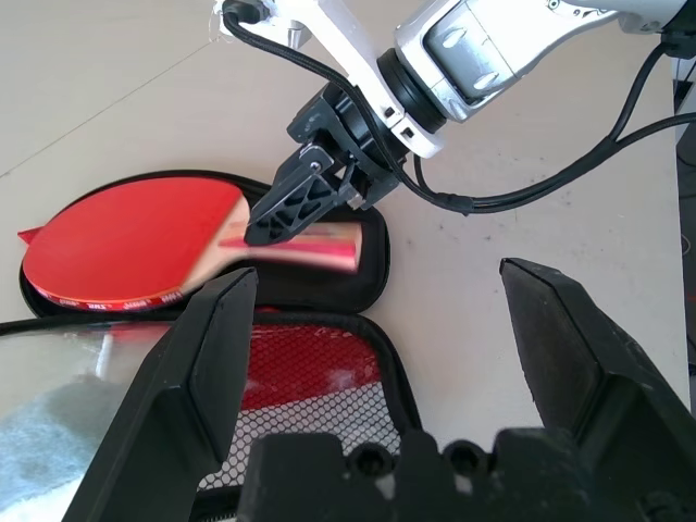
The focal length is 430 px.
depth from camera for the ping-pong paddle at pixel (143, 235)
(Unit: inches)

Looks like 11.9 inches.

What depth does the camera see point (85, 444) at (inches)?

6.5 inches or so.

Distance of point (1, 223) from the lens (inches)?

Roughly 13.1 inches.

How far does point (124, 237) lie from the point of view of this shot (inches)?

Maybe 11.9 inches.

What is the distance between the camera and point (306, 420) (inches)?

8.6 inches or so.

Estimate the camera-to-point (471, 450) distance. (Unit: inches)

That's 2.5 inches.

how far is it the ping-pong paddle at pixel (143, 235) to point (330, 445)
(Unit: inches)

Around 11.1 inches, point to point.

